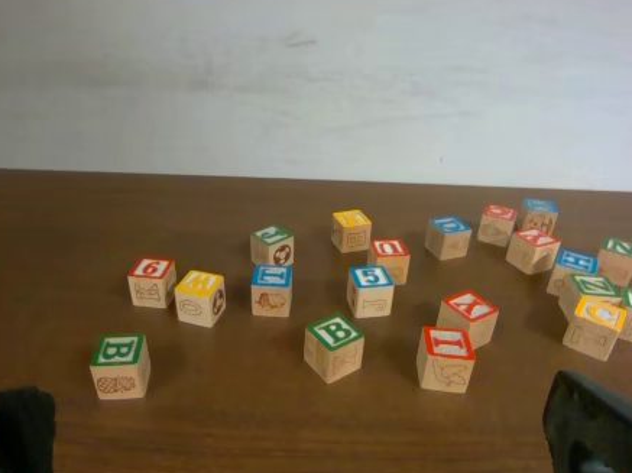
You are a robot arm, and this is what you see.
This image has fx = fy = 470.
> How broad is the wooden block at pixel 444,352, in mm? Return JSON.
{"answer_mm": 35}
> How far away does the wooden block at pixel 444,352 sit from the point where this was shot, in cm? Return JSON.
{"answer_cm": 30.6}
